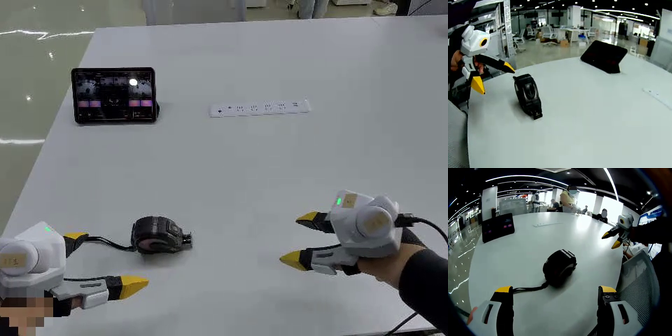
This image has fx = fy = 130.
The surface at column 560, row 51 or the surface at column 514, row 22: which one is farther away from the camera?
It's the surface at column 514, row 22.
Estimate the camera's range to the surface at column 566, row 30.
I'd say 4.42m.
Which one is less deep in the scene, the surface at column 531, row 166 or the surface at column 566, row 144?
Closer: the surface at column 531, row 166
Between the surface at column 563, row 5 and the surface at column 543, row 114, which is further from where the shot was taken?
The surface at column 563, row 5 is further.
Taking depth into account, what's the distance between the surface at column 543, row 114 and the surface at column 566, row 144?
Straight line: 0.10m.
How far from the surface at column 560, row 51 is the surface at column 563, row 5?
approx 3.40m
